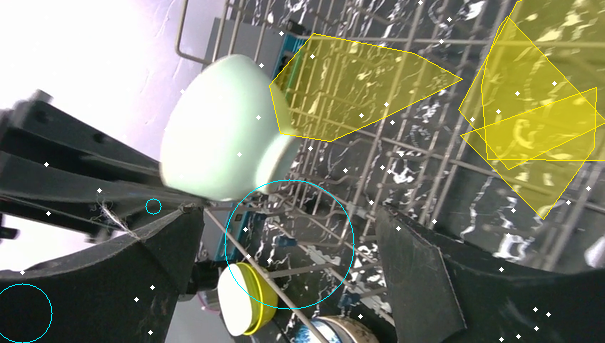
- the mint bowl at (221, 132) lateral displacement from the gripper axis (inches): 1.7 to the left
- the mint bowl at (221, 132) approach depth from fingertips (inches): 2.5
